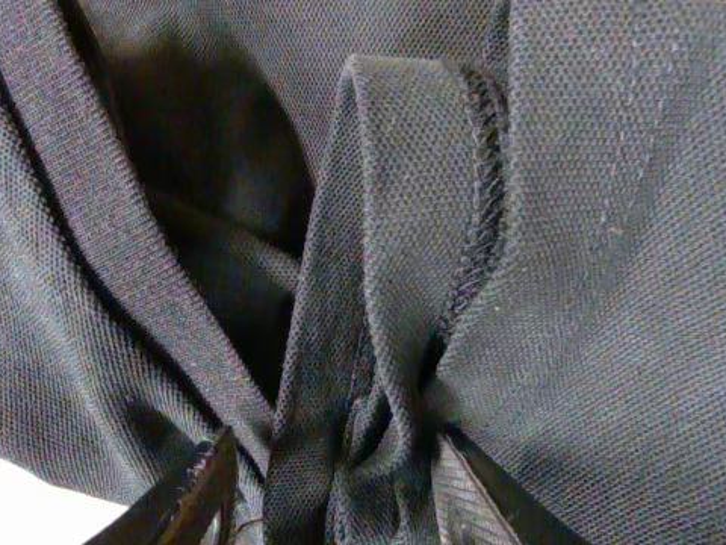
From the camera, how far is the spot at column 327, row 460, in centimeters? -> 10.1 centimeters
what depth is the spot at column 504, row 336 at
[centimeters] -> 8.8 centimeters
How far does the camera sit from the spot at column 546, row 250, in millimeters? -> 82 millimeters
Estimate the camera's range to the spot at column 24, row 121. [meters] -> 0.088 meters
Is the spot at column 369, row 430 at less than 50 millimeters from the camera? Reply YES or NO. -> NO
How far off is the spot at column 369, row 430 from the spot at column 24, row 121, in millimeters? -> 88 millimeters
